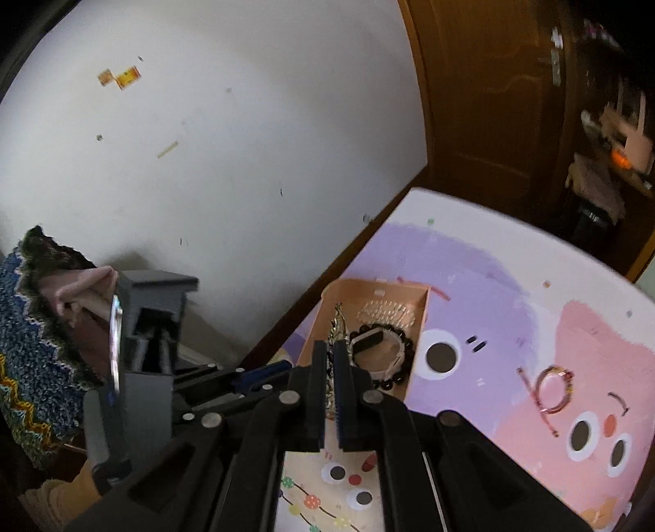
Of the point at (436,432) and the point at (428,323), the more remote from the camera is the point at (428,323).
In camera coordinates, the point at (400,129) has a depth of 1114mm.
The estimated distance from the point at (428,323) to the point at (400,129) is 1208mm.
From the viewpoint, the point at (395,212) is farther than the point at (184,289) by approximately 351mm.
